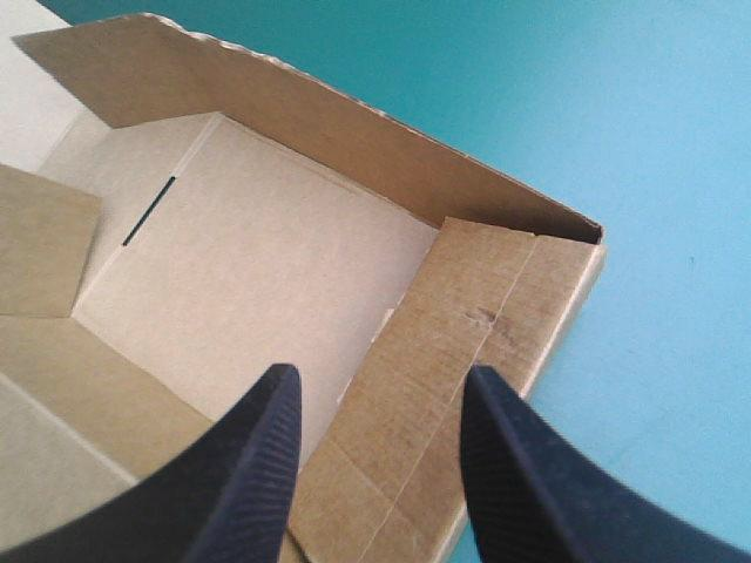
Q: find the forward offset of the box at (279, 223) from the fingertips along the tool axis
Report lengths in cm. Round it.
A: 26
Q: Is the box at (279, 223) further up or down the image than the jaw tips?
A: up
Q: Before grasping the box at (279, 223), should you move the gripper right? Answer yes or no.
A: no
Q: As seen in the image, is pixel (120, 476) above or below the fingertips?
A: below
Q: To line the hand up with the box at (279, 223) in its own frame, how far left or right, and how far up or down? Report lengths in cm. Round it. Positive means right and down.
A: [-6, 4]
